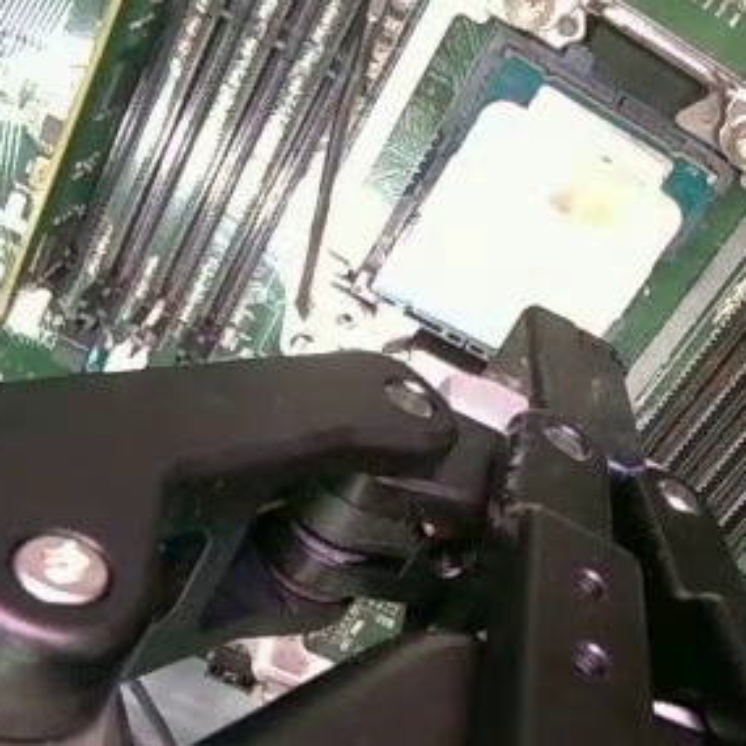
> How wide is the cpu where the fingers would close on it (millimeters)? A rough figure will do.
44 mm
